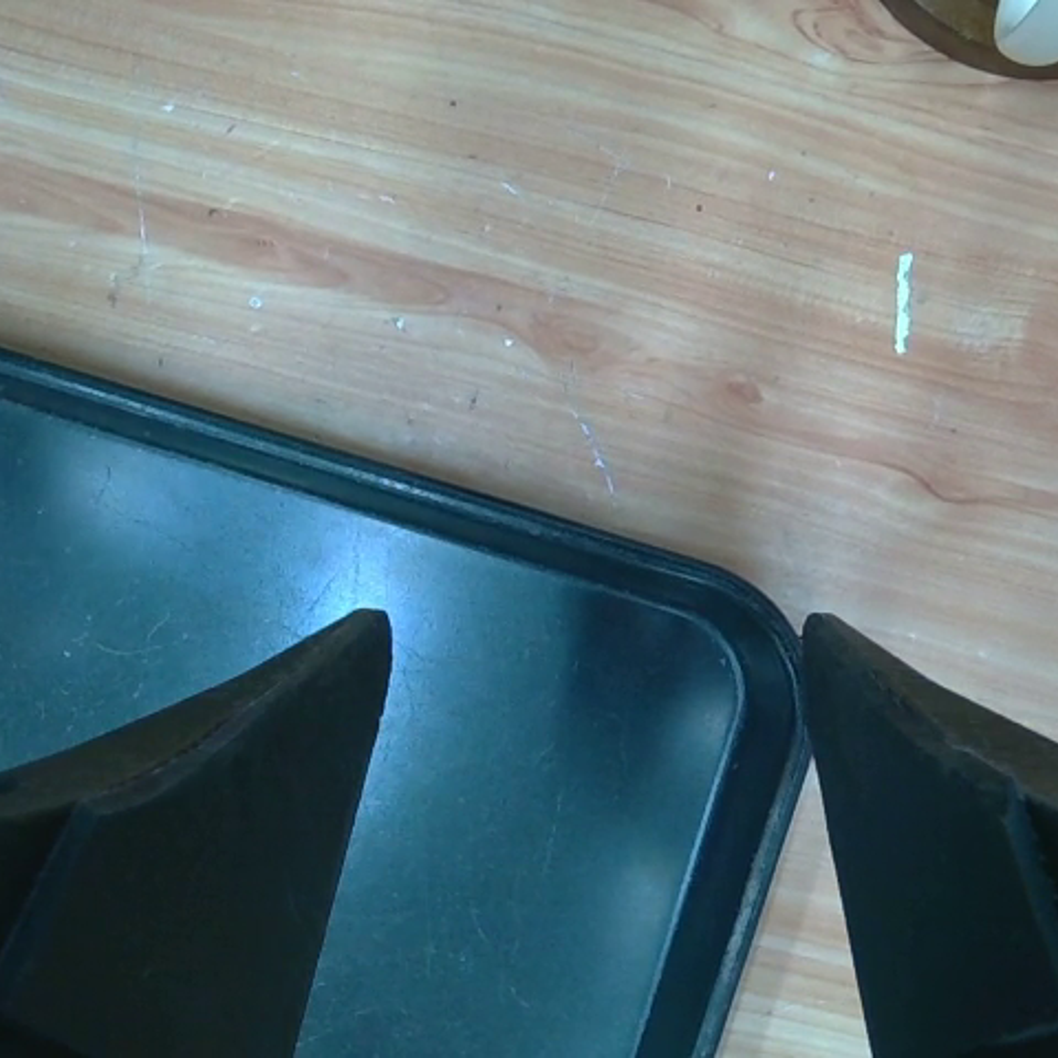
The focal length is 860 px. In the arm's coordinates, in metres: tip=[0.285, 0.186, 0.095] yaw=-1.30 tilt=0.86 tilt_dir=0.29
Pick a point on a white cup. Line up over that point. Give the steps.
White cup: at (1054, 42)
Where the gripper would land: (610, 595)
Gap right in the image ≈ 0.093 m
Gap up in the image ≈ 0.117 m
Image right, in the arm's axes = (cos(yaw), sin(yaw)) = (cos(-1.30), sin(-1.30)) = (0.267, -0.964)
Image up, in the arm's axes = (-sin(yaw), cos(yaw)) = (0.964, 0.267)
Move = gap right · image right + gap up · image up = 0.093 · (0.267, -0.964) + 0.117 · (0.964, 0.267) = (0.138, -0.058) m
Target = tip + move = (0.285, 0.186) + (0.138, -0.058) = (0.423, 0.128) m
Distance to move = √(0.138² + (-0.058)²) = 0.150 m
Lined up to begin with (within 0.02 m)? 0.150 ≥ 0.02, so no
